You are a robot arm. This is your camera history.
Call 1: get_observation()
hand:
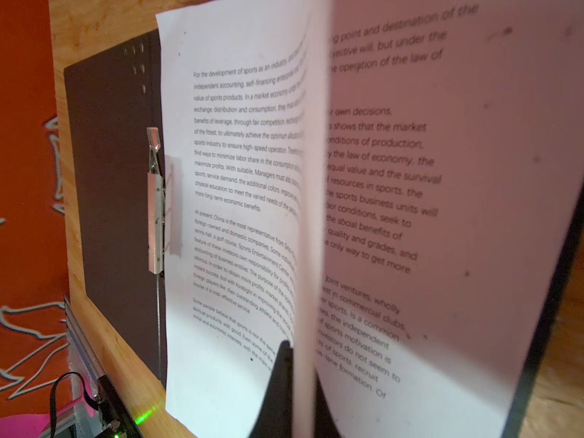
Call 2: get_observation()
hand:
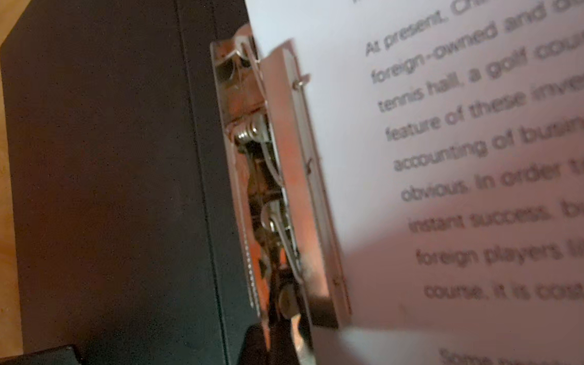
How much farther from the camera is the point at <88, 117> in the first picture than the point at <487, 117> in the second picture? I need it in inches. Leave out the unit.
8.6

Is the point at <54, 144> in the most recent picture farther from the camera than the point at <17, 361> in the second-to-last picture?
no

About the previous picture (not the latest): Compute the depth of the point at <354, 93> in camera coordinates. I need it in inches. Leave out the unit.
4.0

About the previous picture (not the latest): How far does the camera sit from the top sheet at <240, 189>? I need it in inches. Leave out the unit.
5.9

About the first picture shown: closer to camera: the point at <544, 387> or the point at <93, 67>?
point at <544, 387>

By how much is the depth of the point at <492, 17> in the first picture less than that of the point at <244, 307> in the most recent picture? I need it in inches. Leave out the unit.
2.1

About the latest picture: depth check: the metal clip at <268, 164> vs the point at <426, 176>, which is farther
metal clip at <268, 164>

